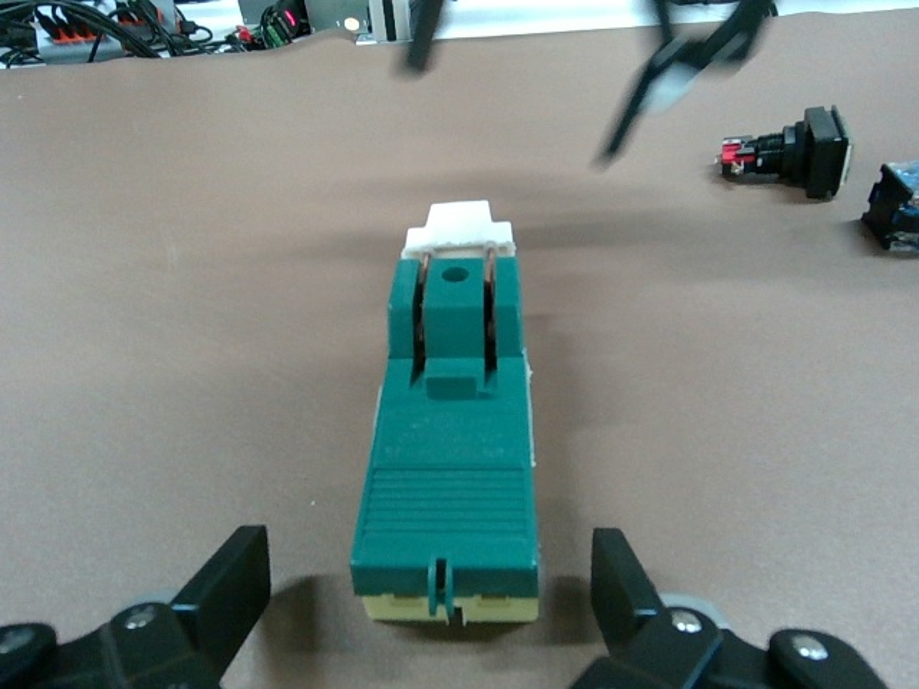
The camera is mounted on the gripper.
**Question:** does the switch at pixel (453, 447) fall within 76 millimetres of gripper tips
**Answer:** yes

